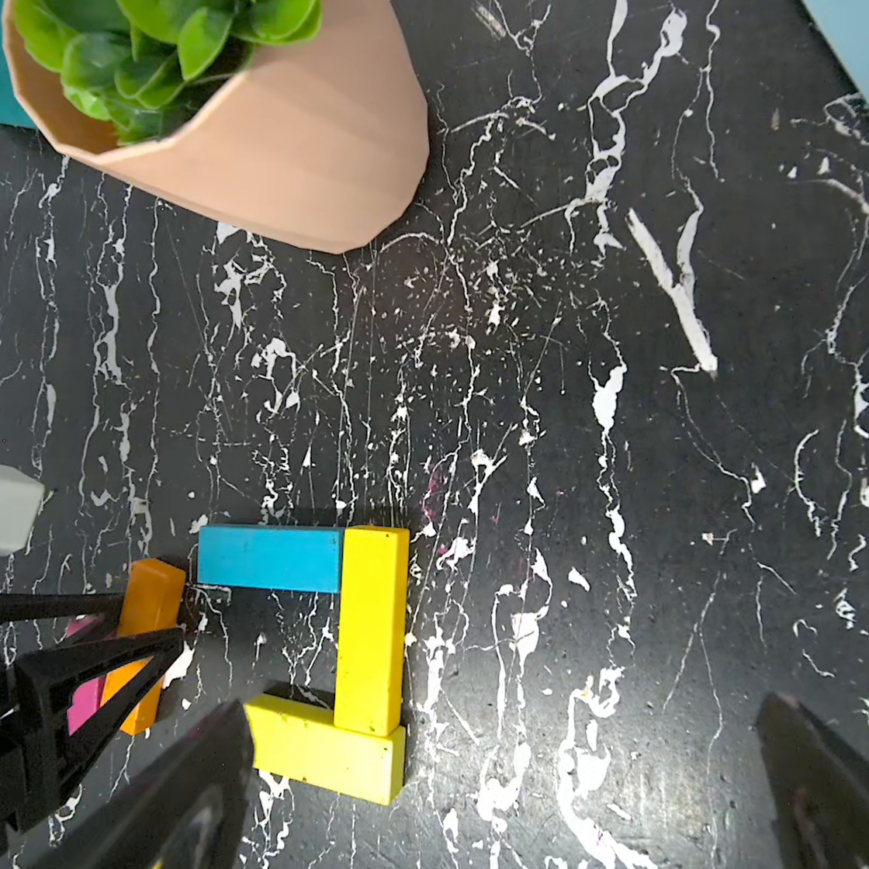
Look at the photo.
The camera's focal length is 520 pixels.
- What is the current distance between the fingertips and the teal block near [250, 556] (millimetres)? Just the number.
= 231
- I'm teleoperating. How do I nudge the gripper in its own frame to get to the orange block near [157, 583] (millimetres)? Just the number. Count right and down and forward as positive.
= (-203, 117, 164)
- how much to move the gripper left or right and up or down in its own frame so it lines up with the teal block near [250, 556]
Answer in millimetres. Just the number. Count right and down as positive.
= (-141, 93)
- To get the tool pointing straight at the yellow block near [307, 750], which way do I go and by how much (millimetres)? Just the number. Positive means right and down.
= (-103, 162)
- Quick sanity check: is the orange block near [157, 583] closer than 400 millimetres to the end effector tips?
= yes
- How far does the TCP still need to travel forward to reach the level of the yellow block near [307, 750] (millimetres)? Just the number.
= 102
